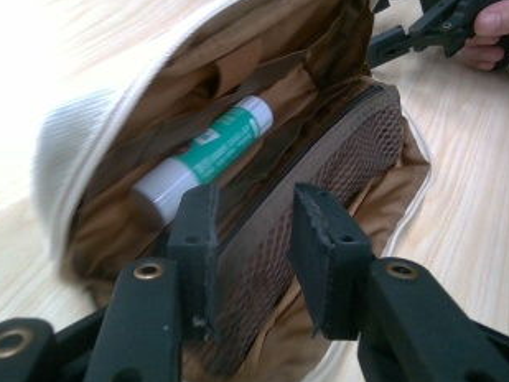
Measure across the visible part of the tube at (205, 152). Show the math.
True size ≈ 2.4 cm
Endpoints: (194, 138), (222, 174)
Size in the image = √((222 - 194)² + (174 - 138)²) = 46 px
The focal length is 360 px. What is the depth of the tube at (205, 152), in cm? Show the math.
Depth = focal length · true size / size in the image = 360 · 2.4 / 46 = 18.8 cm
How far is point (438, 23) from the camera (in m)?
0.264
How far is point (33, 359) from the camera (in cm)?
5.4
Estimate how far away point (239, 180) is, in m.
0.207
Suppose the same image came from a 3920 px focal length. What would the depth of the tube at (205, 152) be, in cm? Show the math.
Depth = focal length · true size / size in the image = 3920 · 2.4 / 46 = 204.5 cm
